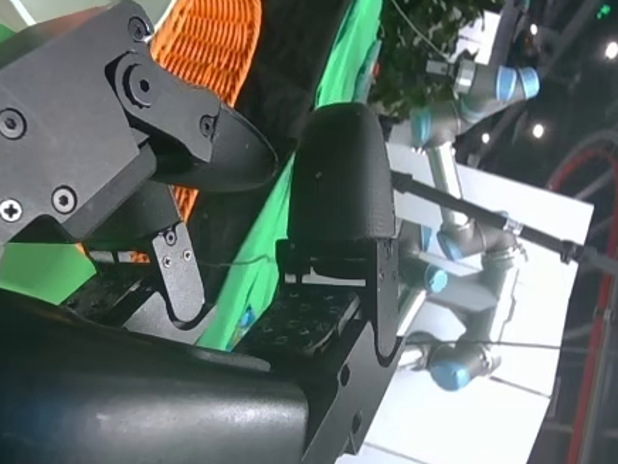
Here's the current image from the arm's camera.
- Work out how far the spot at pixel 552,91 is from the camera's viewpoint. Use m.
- approx. 5.16 m
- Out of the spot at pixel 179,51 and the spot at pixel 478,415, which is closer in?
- the spot at pixel 179,51
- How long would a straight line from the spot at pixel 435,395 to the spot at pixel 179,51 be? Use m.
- approx. 1.72 m
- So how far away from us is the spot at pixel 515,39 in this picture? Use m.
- approx. 5.05 m
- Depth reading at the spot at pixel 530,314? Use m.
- approx. 1.97 m
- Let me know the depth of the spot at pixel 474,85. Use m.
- approx. 1.27 m
